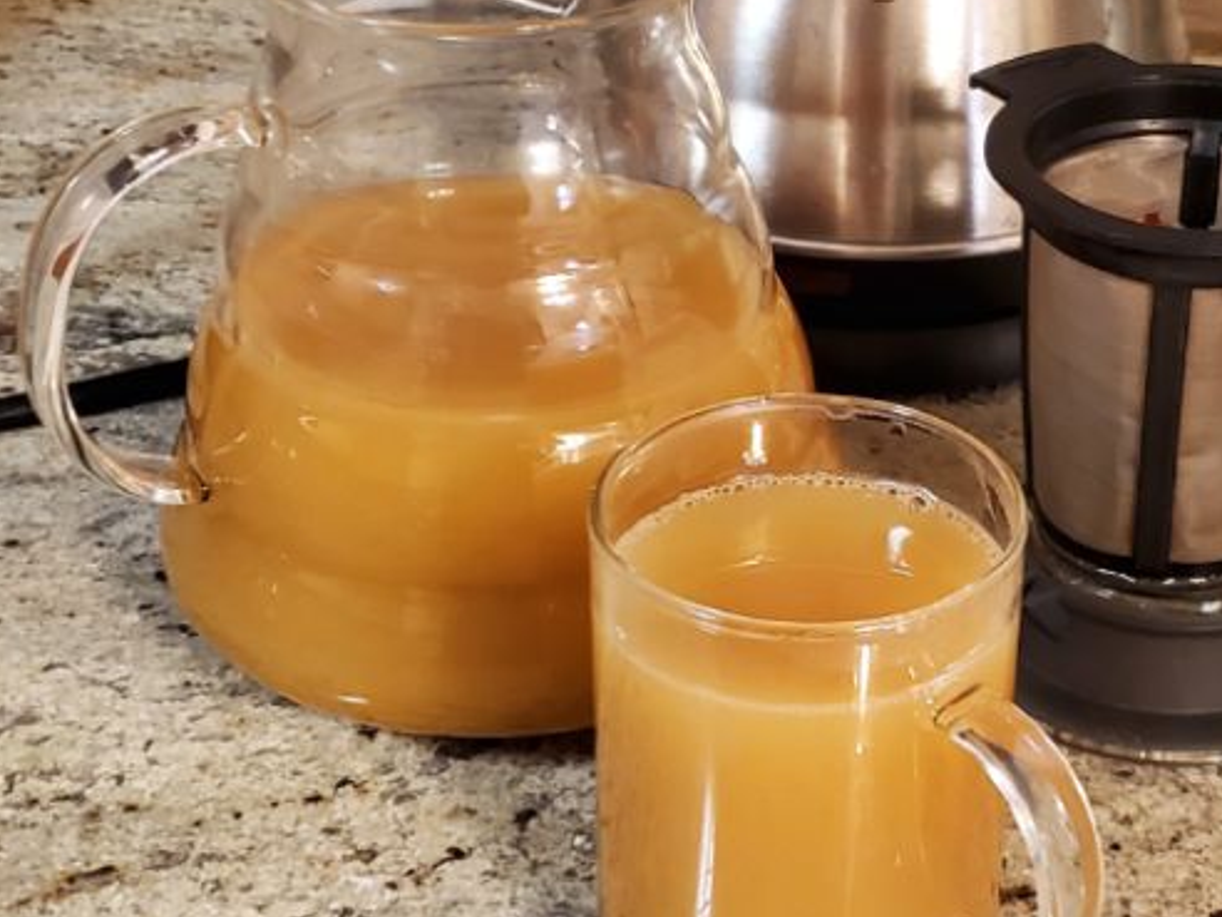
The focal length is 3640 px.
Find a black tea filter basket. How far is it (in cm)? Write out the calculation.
Location: (1188, 391)
Endpoints: (1188, 68), (1193, 759)
Size in the image = sqrt((1193 - 1188)^2 + (759 - 68)^2) = 691 px
Actual size ≈ 14.6 cm
Depth = focal length * actual size / size in the image = 3640 * 14.6 / 691 = 76.9 cm
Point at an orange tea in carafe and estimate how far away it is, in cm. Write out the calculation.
Location: (445, 431)
Endpoints: (232, 659), (679, 192)
Size in the image = sqrt((679 - 232)^2 + (659 - 192)^2) = 646 px
Actual size ≈ 13.3 cm
Depth = focal length * actual size / size in the image = 3640 * 13.3 / 646 = 74.9 cm
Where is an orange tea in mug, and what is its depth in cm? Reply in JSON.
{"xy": [818, 741], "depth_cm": 66.1}
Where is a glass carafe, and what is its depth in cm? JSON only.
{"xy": [438, 289], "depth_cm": 74.3}
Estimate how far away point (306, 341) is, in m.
0.747
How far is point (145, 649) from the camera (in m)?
0.792
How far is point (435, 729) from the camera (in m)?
0.761
